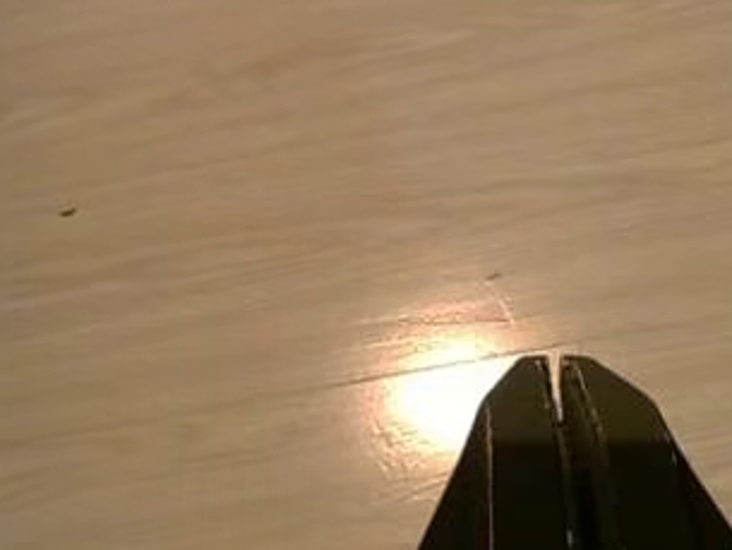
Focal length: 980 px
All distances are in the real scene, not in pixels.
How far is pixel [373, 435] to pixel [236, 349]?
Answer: The actual distance between pixel [373, 435] and pixel [236, 349] is close to 11.8 centimeters.
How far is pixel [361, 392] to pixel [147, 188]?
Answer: The actual distance between pixel [361, 392] and pixel [147, 188] is close to 23.4 centimeters.
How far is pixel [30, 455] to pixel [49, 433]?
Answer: The actual distance between pixel [30, 455] and pixel [49, 433] is close to 2.0 centimeters.
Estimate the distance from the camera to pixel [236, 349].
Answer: The camera is separated from pixel [236, 349] by 71.7 centimeters.
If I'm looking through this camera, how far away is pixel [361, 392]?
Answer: The photo places pixel [361, 392] at a depth of 69.8 centimeters.
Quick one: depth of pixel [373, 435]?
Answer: The estimated depth of pixel [373, 435] from the camera is 68.9 centimeters.
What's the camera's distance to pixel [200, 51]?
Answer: Pixel [200, 51] is at a depth of 80.3 centimeters.
